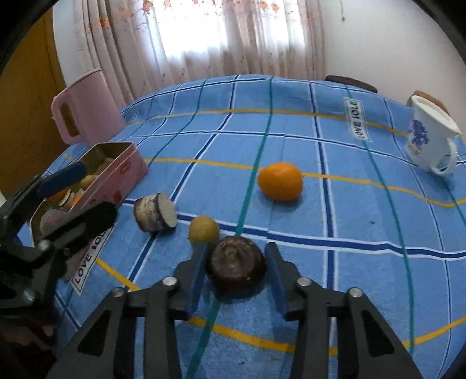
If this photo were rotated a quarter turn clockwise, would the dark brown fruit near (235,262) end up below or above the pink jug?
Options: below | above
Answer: below
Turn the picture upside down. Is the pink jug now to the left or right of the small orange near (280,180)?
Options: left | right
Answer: right
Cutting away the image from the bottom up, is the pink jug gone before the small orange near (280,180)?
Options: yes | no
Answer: no
